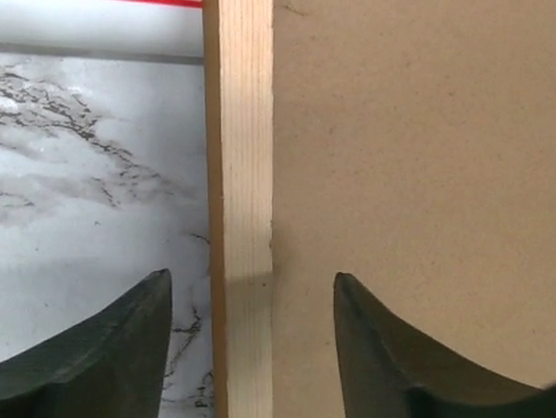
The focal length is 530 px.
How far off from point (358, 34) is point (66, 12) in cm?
8.3

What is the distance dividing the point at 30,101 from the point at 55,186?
0.091 ft

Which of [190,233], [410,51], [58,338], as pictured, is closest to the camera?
[58,338]

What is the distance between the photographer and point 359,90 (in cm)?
16.1

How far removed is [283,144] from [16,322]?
0.105 m

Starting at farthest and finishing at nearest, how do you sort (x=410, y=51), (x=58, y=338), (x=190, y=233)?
(x=190, y=233) → (x=410, y=51) → (x=58, y=338)

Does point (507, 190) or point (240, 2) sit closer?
point (240, 2)

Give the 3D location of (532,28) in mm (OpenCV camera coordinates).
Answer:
(86, -61, 178)

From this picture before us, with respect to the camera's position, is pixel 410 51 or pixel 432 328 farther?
pixel 432 328

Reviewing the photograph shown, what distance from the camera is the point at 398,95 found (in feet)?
0.546

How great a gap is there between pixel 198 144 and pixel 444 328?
0.370ft

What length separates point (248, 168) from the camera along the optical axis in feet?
0.477

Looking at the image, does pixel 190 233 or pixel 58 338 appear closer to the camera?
pixel 58 338

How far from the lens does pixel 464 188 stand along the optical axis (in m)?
0.184

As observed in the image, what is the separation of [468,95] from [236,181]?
8.6 cm

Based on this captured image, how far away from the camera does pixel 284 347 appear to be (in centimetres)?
17.3

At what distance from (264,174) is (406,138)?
53 millimetres

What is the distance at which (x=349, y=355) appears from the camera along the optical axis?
0.389 feet

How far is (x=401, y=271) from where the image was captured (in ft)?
0.599

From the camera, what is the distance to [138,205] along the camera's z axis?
0.179m

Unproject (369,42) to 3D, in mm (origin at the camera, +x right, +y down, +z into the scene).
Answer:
(27, -50, 159)

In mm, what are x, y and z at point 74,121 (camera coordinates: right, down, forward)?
(-66, -28, 169)

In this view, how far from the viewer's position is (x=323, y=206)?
0.166m
